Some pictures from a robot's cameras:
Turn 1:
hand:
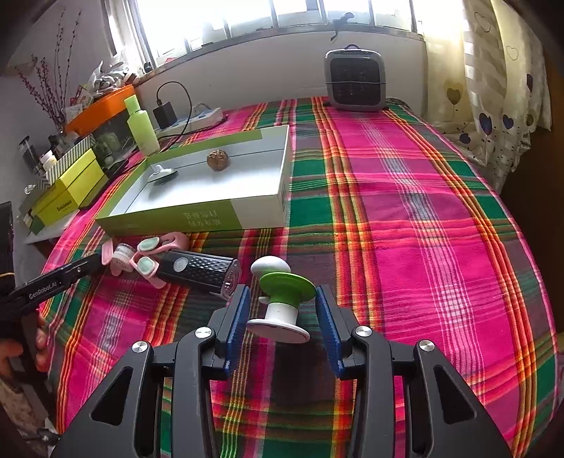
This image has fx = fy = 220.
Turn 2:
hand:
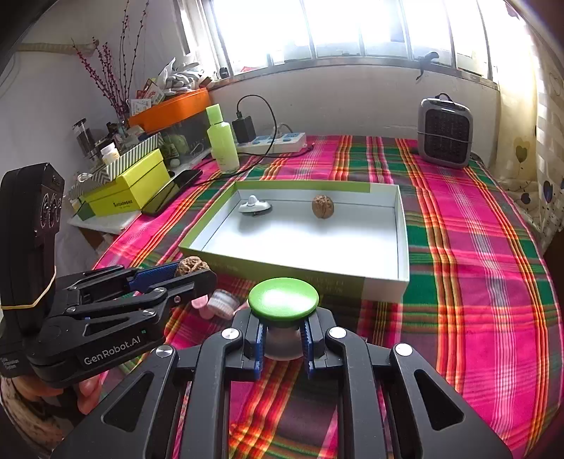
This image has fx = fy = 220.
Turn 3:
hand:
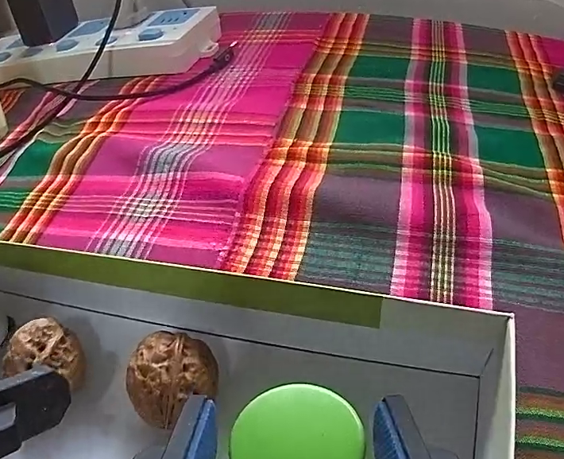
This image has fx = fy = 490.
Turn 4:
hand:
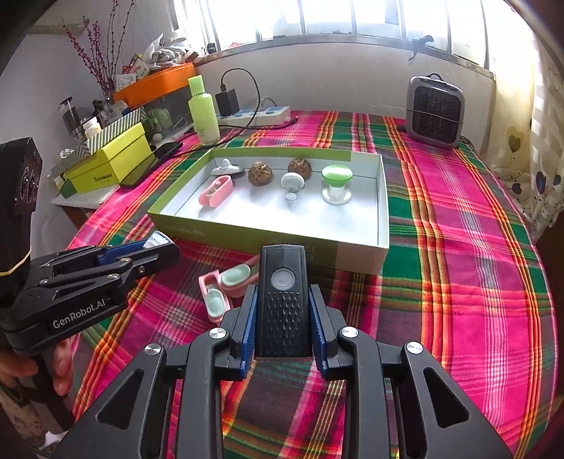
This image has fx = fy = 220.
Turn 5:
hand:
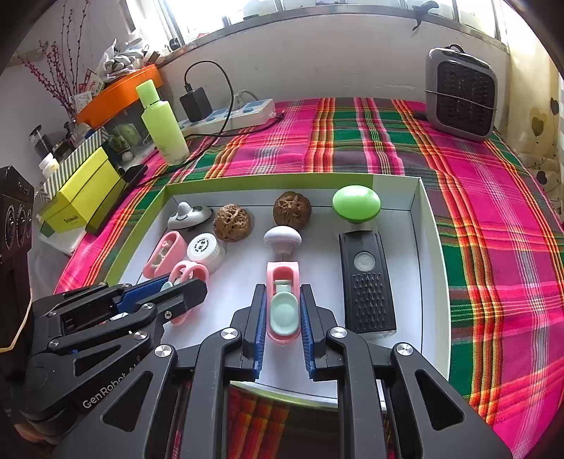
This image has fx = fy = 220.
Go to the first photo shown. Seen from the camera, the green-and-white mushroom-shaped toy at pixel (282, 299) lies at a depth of 10.7 centimetres.
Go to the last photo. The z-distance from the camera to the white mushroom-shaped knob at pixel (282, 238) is 14.3 centimetres.
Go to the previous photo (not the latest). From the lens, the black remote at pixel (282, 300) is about 10.6 centimetres away.
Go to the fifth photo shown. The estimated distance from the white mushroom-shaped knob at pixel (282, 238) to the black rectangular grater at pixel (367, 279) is 6.0 centimetres.
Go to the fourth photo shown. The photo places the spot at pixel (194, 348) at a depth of 6.8 centimetres.
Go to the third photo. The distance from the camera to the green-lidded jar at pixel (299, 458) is 10.6 centimetres.
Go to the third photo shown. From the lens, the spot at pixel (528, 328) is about 15.9 centimetres away.
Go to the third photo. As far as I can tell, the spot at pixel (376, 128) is 25.7 centimetres from the camera.
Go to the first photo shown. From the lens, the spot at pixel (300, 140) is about 29.3 centimetres away.
